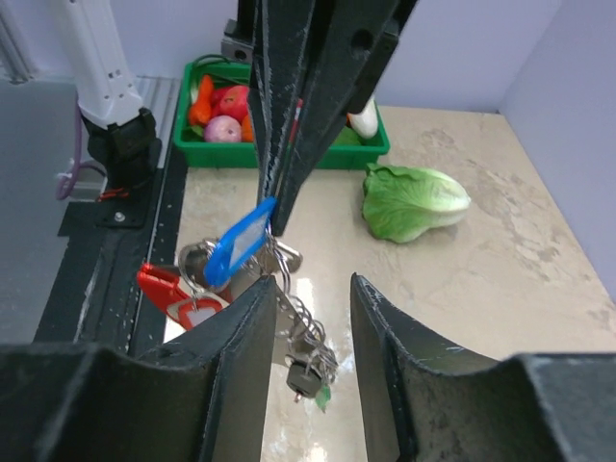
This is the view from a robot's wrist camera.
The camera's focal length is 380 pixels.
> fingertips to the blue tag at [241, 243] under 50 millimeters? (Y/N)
Y.
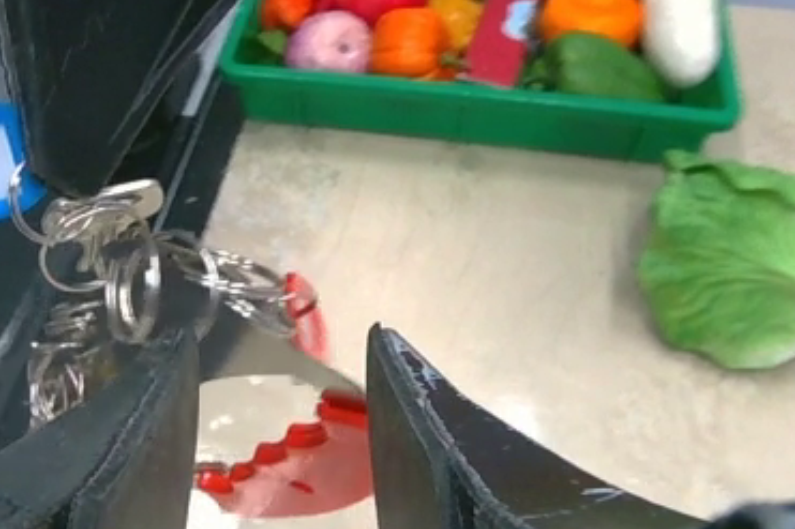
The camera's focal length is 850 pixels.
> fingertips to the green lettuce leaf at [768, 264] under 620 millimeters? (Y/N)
Y.
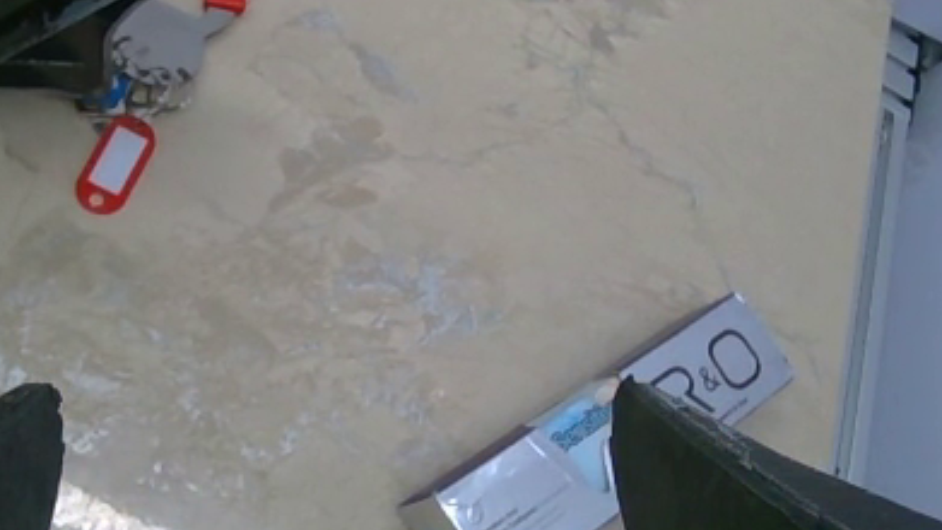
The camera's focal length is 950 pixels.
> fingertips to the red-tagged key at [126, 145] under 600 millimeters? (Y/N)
Y.
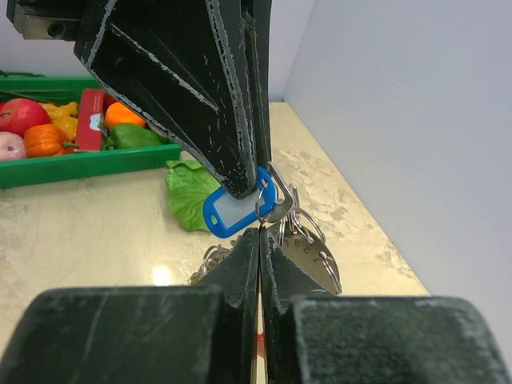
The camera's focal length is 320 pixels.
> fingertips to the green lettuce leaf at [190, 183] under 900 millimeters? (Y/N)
Y.
